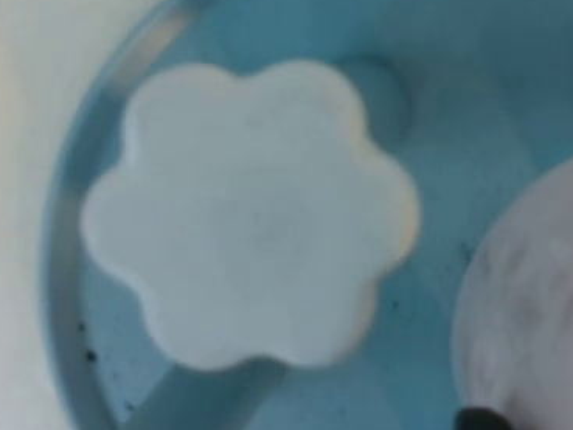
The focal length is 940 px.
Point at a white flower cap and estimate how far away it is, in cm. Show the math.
Location: (252, 213)
Opposite edges: (79, 221), (421, 211)
Span in the image = sqrt((421 - 79)^2 + (221 - 211)^2) = 342 px
Actual span: about 3.4 cm
Depth = focal length * actual span / span in the image = 940 * 3.4 / 342 = 9.3 cm
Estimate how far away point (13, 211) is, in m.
0.248
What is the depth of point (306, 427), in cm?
25.3
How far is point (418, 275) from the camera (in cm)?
24.4
